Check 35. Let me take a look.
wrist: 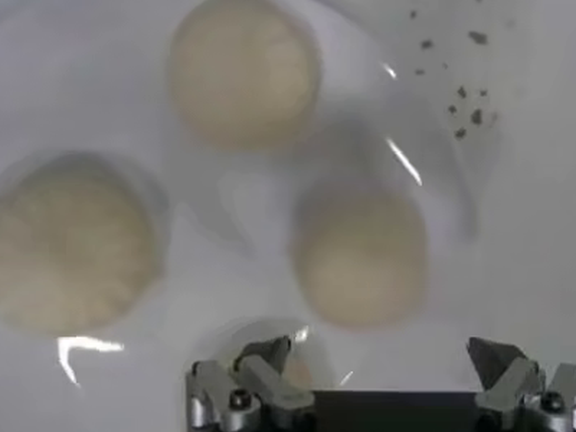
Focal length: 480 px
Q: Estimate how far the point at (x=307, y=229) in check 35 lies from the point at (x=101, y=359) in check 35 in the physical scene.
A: 0.135 metres.
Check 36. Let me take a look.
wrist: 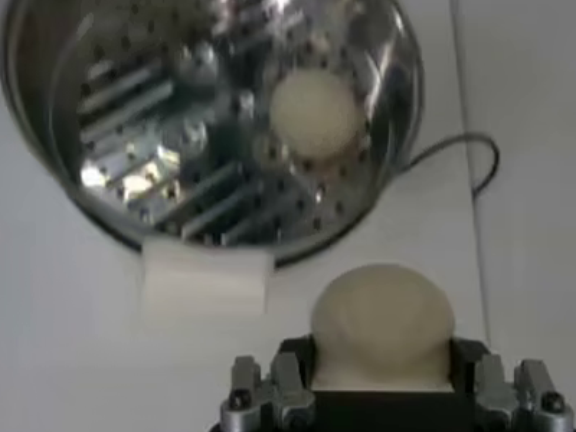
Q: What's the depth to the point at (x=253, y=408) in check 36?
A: 0.148 metres.
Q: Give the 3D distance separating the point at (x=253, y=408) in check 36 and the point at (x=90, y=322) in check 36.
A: 0.391 metres.
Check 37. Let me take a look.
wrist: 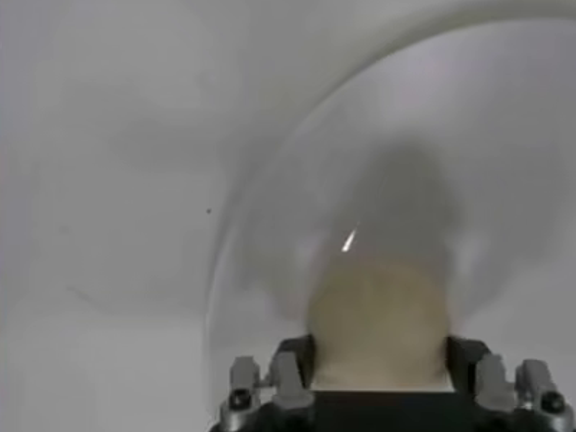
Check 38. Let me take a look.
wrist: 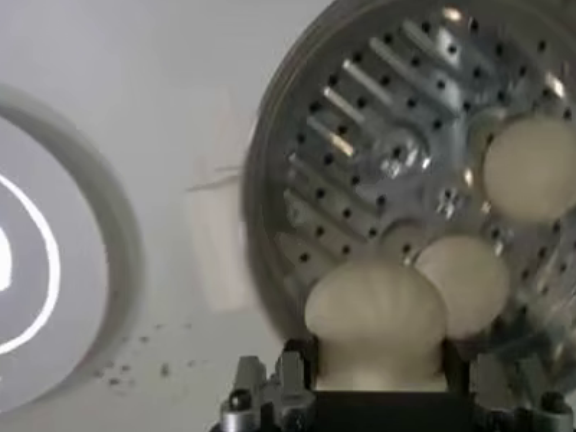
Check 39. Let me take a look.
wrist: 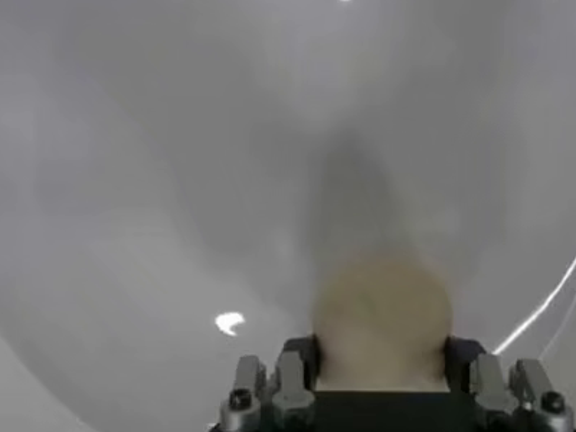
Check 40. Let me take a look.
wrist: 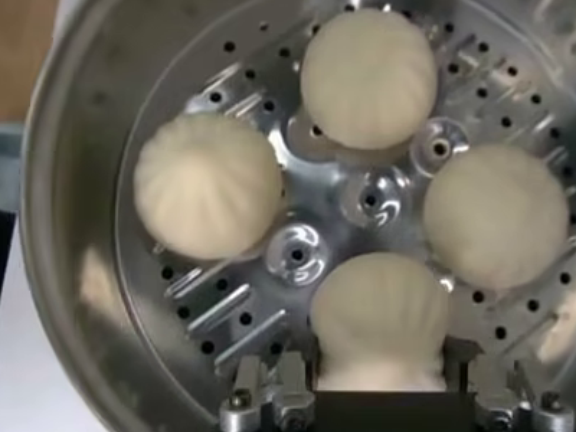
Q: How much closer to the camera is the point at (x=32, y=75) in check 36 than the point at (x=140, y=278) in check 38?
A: 0.144 metres.
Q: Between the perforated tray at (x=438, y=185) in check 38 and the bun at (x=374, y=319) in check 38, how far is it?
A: 0.163 metres.
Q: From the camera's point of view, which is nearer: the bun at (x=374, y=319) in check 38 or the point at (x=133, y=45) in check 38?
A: The bun at (x=374, y=319) in check 38.
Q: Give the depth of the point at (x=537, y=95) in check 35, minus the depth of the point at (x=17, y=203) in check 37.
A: 0.066 metres.
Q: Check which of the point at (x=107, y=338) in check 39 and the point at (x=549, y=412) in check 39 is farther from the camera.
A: The point at (x=107, y=338) in check 39.
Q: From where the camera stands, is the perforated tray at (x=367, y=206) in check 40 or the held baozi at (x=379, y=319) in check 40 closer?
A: The held baozi.
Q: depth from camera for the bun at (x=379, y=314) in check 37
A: 0.225 metres.
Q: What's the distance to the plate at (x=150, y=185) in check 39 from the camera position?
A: 0.252 metres.
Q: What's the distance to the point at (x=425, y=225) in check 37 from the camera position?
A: 0.235 metres.
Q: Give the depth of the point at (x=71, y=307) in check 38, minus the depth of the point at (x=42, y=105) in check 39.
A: 0.262 metres.
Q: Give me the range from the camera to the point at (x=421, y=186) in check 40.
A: 0.269 metres.
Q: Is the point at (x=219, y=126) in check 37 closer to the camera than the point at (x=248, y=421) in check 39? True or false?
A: False.
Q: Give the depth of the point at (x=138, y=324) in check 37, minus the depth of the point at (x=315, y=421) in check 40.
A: 0.113 metres.
